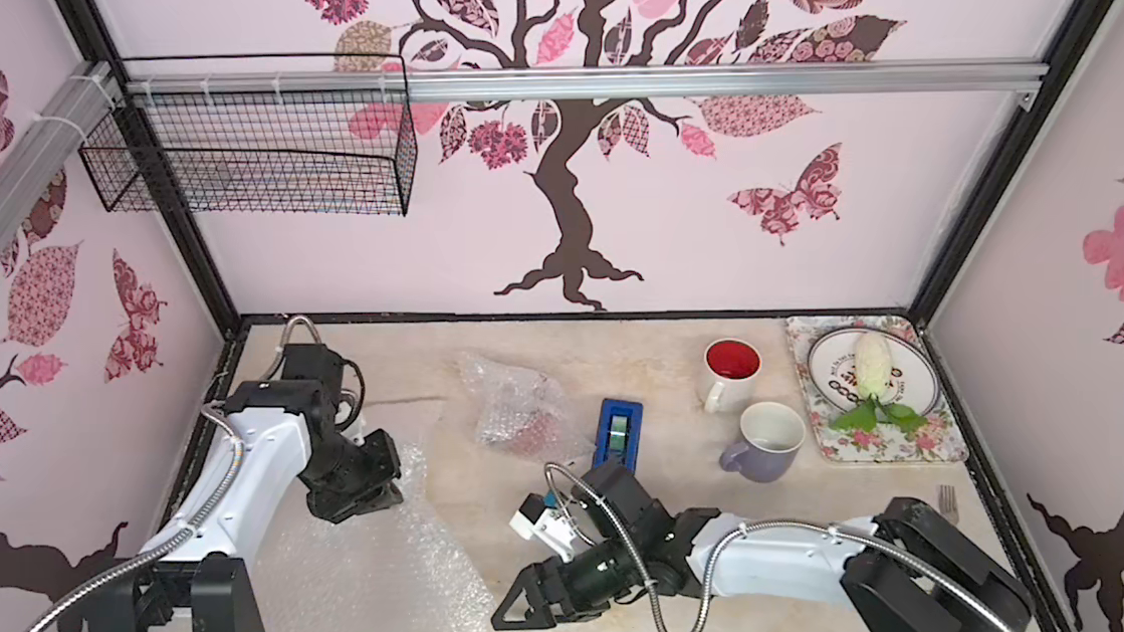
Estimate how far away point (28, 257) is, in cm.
79.6
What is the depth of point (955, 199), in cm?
112.9
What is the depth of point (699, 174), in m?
1.08
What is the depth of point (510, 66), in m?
0.95
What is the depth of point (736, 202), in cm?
113.1
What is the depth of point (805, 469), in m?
1.04
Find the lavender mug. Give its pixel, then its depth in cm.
(771, 433), 102.4 cm
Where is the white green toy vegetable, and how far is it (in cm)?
(873, 356), 112.7 cm
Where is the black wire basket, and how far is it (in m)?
(338, 136), 0.966 m
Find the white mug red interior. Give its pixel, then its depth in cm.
(730, 367), 108.3 cm
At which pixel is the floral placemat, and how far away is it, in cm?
(835, 444), 106.3 cm
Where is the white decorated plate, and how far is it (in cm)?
(915, 380), 112.9 cm
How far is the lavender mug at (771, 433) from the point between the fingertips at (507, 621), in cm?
45.7
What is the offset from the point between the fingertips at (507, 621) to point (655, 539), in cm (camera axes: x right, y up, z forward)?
15.3, 11.4, -9.7
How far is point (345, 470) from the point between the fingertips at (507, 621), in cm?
25.4
